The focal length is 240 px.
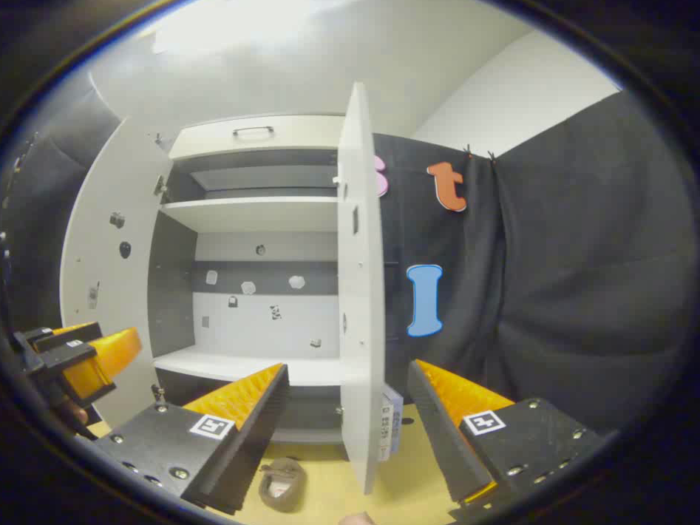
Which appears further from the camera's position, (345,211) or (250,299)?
(250,299)

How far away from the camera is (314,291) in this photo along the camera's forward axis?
29.74 inches

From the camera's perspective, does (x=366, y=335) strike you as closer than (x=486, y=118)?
Yes

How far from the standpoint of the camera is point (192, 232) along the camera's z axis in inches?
26.68

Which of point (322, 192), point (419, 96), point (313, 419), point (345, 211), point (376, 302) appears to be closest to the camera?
point (376, 302)

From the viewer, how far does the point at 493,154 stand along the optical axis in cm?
103.8

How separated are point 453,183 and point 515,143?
548 mm

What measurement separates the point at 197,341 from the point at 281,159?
72.7 centimetres

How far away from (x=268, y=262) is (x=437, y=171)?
840mm

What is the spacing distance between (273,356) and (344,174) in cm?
62.1

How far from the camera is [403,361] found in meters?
0.841

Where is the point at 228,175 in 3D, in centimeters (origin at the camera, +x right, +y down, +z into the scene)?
(-39.2, -32.3, 65.0)

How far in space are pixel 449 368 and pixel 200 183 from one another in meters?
1.289

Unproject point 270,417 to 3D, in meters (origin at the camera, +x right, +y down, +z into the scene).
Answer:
(-0.041, 0.090, 0.092)

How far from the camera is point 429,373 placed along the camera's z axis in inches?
4.63

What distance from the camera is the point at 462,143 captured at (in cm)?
133.6

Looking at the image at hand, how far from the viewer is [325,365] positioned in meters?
0.585

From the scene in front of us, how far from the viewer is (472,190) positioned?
959 millimetres

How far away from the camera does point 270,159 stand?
0.574m

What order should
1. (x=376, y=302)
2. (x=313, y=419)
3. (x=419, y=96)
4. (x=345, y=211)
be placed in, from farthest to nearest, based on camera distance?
(x=419, y=96) > (x=313, y=419) > (x=345, y=211) > (x=376, y=302)

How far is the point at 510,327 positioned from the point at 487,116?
1447 millimetres

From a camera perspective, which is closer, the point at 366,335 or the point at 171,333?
the point at 366,335

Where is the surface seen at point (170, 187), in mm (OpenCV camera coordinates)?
(-496, -240, 486)
